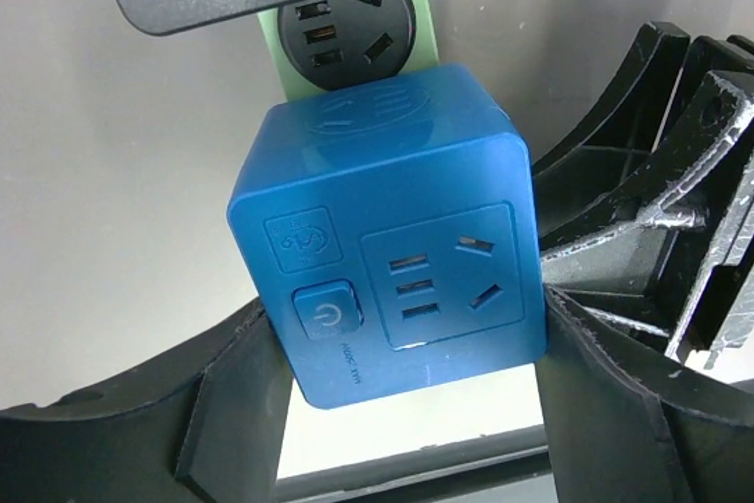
For my lab report, what is the width of the blue cube socket seen at (381, 205)?
2 in.
The blue cube socket seen at (381, 205) — depth?
4 in.
